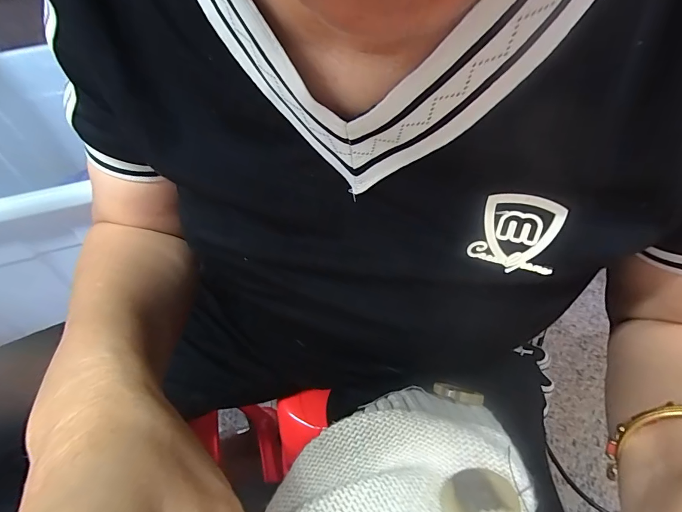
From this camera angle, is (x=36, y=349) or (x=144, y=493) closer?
(x=144, y=493)

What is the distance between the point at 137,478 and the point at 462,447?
0.402 ft

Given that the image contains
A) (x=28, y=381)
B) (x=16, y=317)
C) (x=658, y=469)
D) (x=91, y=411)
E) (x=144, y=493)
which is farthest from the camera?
(x=16, y=317)

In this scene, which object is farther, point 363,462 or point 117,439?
point 363,462

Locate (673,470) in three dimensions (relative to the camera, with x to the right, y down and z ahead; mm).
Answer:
(128, 83, 144)

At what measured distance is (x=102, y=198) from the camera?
0.881ft

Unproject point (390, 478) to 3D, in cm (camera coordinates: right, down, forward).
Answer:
(1.9, 8.8, 14.4)

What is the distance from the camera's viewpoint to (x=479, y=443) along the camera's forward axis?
15.6 centimetres

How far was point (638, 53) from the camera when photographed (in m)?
0.125

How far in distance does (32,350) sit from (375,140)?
42.7 centimetres

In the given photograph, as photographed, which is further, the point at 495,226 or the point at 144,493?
the point at 495,226

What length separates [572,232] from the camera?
16.7 cm

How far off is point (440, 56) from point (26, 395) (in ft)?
1.566

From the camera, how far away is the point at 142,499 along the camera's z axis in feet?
0.333

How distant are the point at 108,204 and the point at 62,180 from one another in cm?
124.8

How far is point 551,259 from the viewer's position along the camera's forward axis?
0.569 feet

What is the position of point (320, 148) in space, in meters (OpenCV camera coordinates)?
(-0.011, -0.054, 0.186)

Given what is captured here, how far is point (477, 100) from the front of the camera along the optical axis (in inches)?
5.43

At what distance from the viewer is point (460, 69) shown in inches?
5.10

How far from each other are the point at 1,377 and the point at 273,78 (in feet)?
1.329

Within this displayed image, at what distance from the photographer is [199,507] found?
10.7 cm

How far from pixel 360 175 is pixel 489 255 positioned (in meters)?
0.074

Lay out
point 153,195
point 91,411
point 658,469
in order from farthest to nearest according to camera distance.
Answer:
point 153,195, point 658,469, point 91,411
